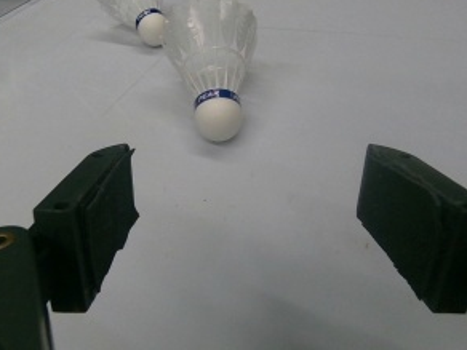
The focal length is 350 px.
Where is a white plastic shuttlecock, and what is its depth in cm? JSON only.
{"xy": [210, 26], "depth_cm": 19.3}
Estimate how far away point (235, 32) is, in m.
0.197
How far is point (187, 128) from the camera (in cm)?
20.9
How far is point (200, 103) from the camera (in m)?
0.185
